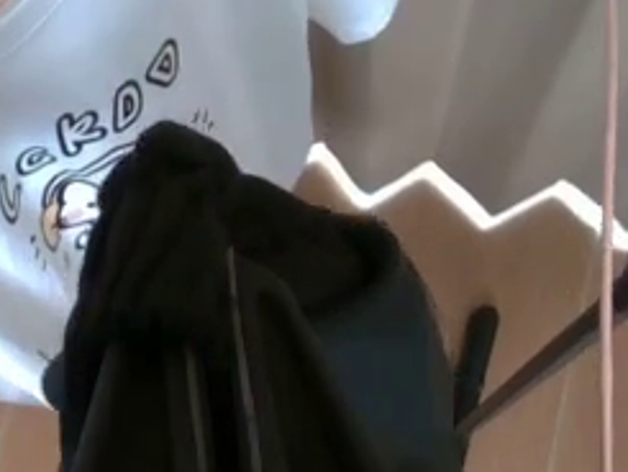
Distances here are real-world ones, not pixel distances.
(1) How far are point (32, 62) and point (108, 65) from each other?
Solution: roughly 2.7 inches
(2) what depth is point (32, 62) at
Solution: roughly 17.8 inches
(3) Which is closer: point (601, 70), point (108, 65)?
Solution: point (108, 65)
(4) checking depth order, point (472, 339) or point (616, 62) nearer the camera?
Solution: point (616, 62)
